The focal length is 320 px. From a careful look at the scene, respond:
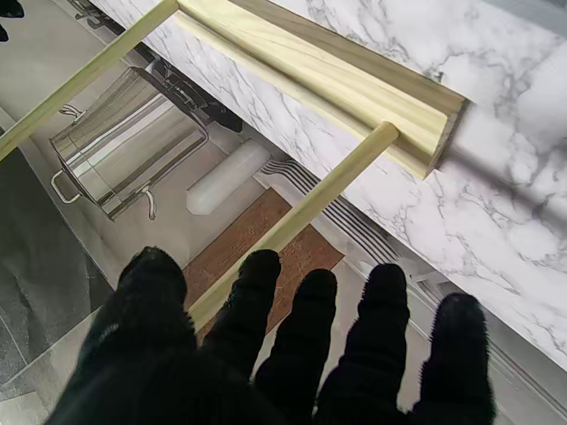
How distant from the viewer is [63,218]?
1.804 feet

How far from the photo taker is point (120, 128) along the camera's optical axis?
0.629 meters

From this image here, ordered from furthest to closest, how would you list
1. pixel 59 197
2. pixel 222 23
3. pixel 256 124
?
pixel 59 197 > pixel 256 124 > pixel 222 23

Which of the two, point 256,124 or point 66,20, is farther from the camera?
point 66,20

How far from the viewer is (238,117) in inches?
23.44

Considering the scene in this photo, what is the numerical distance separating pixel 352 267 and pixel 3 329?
21.96 inches

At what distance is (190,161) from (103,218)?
17.9 cm

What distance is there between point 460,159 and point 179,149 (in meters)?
0.480

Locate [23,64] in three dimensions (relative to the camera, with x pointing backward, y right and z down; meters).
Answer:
(-0.667, -0.555, -0.315)

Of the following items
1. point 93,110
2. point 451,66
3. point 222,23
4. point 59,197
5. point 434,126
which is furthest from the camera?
point 93,110

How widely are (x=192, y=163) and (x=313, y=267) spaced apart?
0.280m

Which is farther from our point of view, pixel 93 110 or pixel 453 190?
pixel 93 110

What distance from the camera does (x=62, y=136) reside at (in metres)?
0.643

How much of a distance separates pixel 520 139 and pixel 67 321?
588mm

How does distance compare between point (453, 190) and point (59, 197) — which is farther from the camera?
point (59, 197)

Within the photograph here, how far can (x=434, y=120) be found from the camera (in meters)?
0.190

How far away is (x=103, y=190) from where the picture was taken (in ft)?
1.850

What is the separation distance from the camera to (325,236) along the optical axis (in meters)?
0.486

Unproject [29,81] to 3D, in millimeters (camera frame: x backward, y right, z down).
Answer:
(-659, -534, -276)

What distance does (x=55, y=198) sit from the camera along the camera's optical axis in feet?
1.877

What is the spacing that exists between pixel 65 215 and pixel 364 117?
55.0 centimetres

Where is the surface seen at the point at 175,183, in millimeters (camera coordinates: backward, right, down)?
(-552, -188, -50)

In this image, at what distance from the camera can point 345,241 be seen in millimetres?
477
